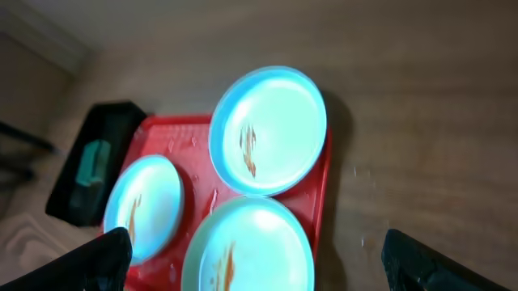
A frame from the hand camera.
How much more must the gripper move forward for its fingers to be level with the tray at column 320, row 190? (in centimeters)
19.3 centimeters forward.
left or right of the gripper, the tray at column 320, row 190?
For the tray at column 320, row 190, it's right.
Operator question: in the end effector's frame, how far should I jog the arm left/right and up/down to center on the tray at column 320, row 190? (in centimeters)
You'd move 7.5 centimeters right and 11.0 centimeters down.
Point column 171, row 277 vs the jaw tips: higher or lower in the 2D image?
Point column 171, row 277 is lower in the 2D image.
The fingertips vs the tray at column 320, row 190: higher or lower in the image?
The fingertips are lower in the image.
